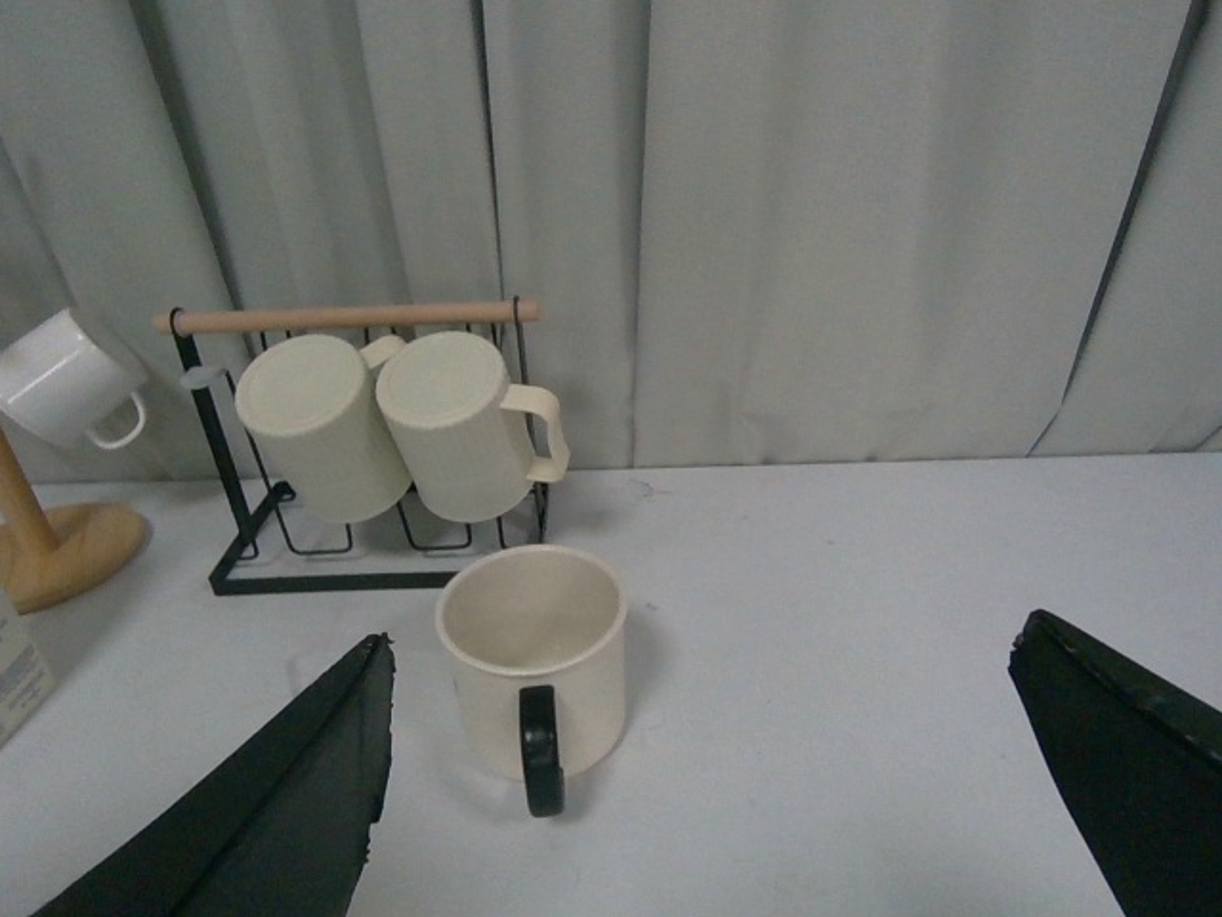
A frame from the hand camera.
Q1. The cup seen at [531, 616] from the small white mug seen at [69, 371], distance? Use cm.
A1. Roughly 34.5cm

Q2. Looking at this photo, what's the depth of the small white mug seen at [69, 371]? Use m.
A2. Roughly 0.492m

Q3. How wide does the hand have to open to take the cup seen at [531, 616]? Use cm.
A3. Roughly 8.1cm

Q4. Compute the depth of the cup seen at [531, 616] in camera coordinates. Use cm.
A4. Roughly 44.3cm

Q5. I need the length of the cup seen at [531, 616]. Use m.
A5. Roughly 0.121m

